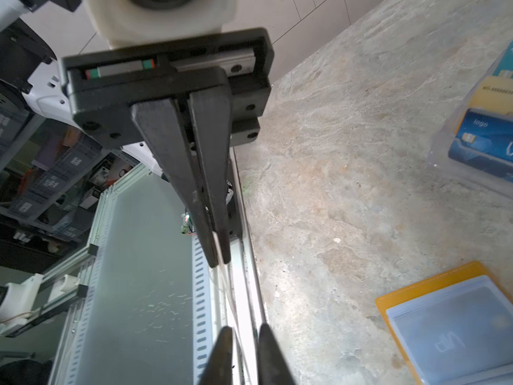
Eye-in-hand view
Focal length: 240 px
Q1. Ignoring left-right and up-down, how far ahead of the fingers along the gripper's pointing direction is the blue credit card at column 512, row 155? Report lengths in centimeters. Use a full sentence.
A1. Projected onto the approach axis, the distance from the fingertips to the blue credit card at column 512, row 155 comes to 16.7 cm.

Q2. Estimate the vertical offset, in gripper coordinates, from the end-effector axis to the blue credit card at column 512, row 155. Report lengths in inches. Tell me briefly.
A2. The gripper should go 0.9 in up.

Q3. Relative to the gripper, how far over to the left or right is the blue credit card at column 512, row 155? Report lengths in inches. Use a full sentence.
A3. Measured left/right from the fingertips, the blue credit card at column 512, row 155 sits 10.8 in to the right.

